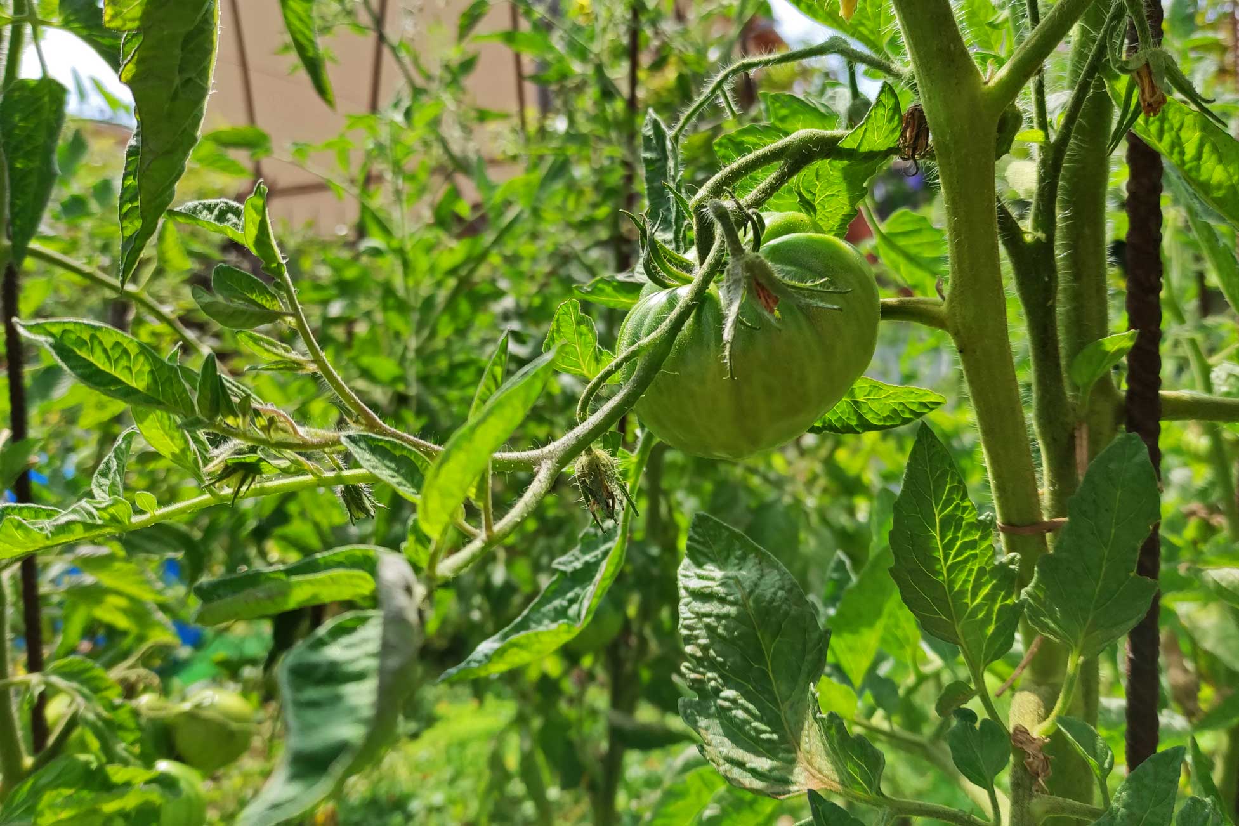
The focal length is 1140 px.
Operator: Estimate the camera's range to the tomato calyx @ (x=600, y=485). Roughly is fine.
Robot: 0.31 meters
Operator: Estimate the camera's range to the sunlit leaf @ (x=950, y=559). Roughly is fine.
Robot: 0.33 meters
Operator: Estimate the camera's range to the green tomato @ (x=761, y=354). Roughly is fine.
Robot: 0.31 meters
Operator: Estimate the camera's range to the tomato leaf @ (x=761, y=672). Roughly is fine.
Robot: 0.34 meters
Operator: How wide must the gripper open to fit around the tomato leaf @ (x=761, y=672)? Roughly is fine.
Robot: 0.05 meters
